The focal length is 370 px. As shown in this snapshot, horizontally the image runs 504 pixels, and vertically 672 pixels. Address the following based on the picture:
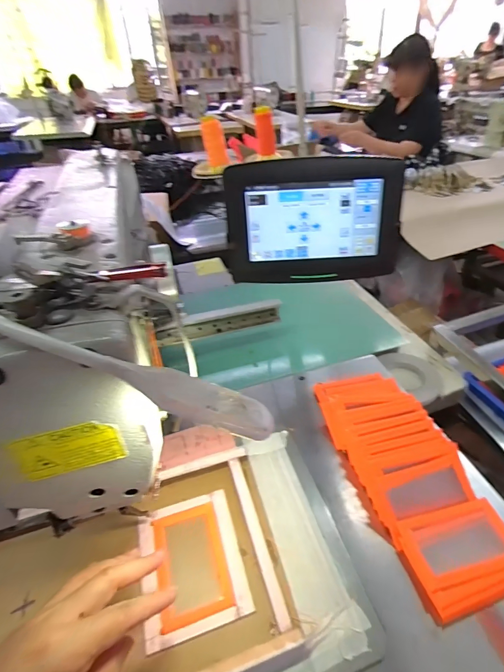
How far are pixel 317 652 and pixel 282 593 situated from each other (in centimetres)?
5.0

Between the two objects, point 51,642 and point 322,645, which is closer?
point 51,642

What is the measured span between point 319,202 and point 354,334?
1.651ft

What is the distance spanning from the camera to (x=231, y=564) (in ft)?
1.145

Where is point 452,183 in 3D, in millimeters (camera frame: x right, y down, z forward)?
(785, -590, 1412)

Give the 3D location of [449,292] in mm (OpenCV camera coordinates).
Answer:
(683, -149, 1240)

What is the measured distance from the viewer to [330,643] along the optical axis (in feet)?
0.972

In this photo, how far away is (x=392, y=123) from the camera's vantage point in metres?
1.811

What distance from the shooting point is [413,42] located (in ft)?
5.207

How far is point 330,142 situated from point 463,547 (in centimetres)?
205.1

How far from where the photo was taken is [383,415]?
44.3 centimetres

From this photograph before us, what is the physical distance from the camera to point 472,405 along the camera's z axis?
70.4 cm

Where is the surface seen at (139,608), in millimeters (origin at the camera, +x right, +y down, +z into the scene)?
(-76, 186, 254)

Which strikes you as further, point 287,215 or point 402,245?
point 402,245

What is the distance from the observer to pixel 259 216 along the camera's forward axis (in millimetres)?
437

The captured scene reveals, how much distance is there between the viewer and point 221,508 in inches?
15.57

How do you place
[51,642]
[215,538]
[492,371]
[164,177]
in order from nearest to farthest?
[51,642]
[215,538]
[492,371]
[164,177]

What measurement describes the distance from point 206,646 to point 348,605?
12.4cm

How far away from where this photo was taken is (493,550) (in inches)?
13.08

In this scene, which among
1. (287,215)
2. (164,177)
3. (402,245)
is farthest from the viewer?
(164,177)

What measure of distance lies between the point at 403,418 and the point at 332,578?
0.194 meters

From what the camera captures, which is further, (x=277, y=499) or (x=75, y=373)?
(x=277, y=499)

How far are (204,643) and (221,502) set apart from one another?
0.122m
